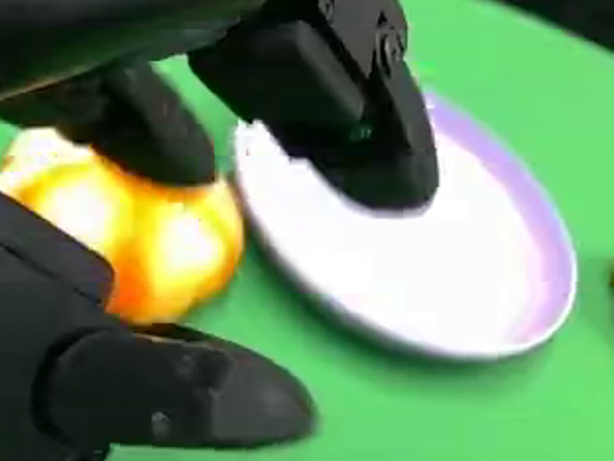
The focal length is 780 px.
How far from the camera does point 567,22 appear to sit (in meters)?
1.07

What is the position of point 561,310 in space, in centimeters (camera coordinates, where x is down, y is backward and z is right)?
(4.0, -39.0, 12.7)

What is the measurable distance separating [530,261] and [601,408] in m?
0.09

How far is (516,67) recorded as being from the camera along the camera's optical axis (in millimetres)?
629

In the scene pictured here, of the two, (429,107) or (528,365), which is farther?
(429,107)

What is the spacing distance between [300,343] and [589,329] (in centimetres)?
18.2

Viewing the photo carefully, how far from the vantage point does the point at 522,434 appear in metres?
0.36

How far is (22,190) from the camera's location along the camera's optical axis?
28.0 centimetres

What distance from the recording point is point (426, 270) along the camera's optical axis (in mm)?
407

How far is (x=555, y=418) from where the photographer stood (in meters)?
0.38

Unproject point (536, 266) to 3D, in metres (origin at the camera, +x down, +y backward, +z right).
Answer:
(0.020, -0.430, 0.126)

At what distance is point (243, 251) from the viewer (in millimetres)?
367

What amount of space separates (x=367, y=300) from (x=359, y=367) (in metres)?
0.04

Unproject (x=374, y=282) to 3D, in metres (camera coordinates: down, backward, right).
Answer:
(0.026, -0.386, 0.033)

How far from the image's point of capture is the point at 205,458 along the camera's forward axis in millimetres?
287

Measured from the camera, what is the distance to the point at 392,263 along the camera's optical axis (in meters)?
0.40

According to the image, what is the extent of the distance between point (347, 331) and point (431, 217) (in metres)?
0.11

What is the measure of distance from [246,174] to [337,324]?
0.09 metres

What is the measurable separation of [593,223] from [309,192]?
0.691 ft
